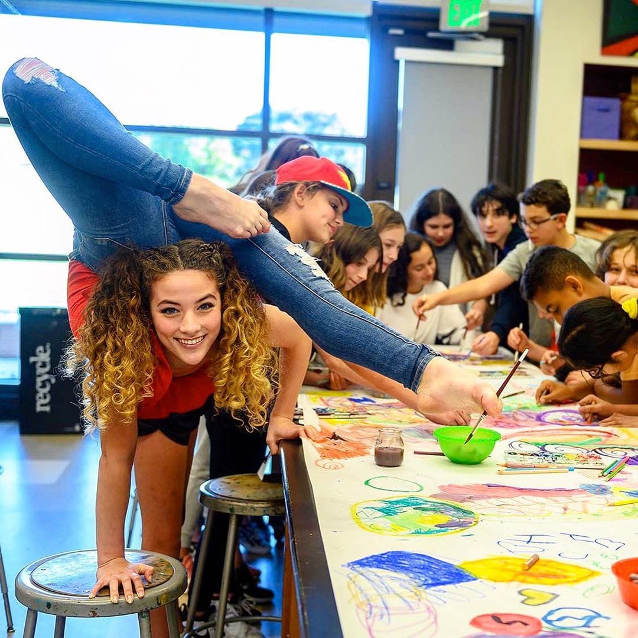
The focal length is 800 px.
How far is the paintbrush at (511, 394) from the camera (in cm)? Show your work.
Opposite edges: (501, 397), (524, 390)
Real span across the view ≈ 8.2 cm
Apparent span = √((524 - 501)² + (397 - 390)²) = 24 px
Distance from the camera = focal length · real span / apparent span = 800 · 8.2 / 24 = 273.3 cm
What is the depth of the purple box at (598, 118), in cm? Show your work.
Opposite edges: (600, 96), (600, 140)
Real span across the view ≈ 29.3 cm
Apparent span = 140 - 96 = 44 px
Distance from the camera = focal length · real span / apparent span = 800 · 29.3 / 44 = 532.7 cm
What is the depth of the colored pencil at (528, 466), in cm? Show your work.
Opposite edges: (500, 465), (557, 465)
Real span across the view ≈ 12.7 cm
Apparent span = 557 - 500 = 57 px
Distance from the camera = focal length · real span / apparent span = 800 · 12.7 / 57 = 178.2 cm
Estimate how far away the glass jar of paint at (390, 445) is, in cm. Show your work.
Opposite edges: (389, 427), (389, 467)
Real span across the view ≈ 8.9 cm
Apparent span = 467 - 427 = 40 px
Distance from the camera = focal length · real span / apparent span = 800 · 8.9 / 40 = 178.0 cm
